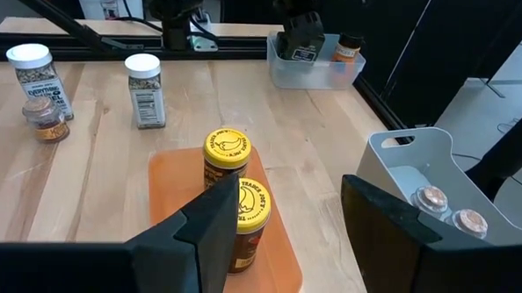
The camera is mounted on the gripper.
Q: For moving the orange tray at (272, 275) to the white-lidded spice jar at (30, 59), state the direction in the image: up or down.
A: Up
Q: To get to the orange tray at (272, 275), must the white-lidded spice jar move right or left in the picture?
A: Right
